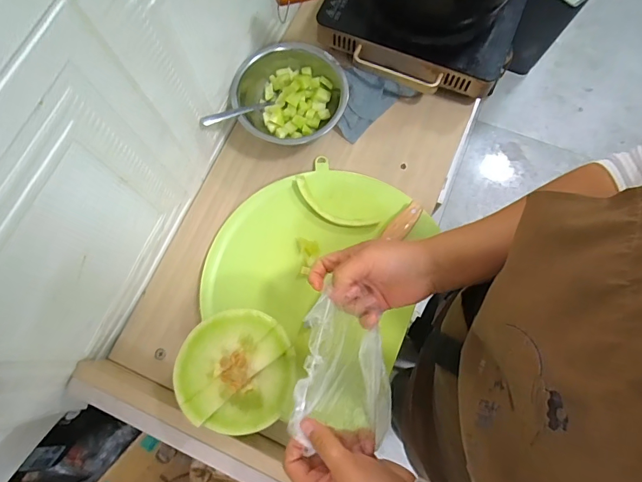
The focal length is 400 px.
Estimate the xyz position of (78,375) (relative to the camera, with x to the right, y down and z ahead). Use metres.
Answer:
(-0.288, 0.159, 0.472)

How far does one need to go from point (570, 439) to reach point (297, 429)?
0.238 m

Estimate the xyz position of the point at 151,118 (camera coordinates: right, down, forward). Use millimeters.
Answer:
(-183, -133, 430)

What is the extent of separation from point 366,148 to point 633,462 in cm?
48.9

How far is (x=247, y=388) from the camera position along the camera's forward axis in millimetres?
452

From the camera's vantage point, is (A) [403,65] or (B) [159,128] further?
(A) [403,65]

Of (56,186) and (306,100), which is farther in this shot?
(306,100)

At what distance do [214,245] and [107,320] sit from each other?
0.165m

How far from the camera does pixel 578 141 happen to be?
1505mm

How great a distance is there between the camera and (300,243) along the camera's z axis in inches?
22.06

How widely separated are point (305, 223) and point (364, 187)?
0.102m

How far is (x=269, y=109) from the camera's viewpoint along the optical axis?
23.92 inches

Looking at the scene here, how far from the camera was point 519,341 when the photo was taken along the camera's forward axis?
0.803ft

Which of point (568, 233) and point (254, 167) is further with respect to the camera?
point (254, 167)

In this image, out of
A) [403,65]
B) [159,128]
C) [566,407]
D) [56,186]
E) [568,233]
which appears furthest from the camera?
[403,65]

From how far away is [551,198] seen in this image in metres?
0.273

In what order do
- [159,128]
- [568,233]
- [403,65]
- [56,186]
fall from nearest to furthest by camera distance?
1. [568,233]
2. [56,186]
3. [159,128]
4. [403,65]

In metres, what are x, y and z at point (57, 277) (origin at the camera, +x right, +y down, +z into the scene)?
(-0.267, 0.037, 0.402)

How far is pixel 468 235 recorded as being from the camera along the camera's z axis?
38.6 centimetres

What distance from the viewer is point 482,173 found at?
1462 mm

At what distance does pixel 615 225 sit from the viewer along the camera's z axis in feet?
0.759

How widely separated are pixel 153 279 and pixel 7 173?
285mm

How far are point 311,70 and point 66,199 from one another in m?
0.406
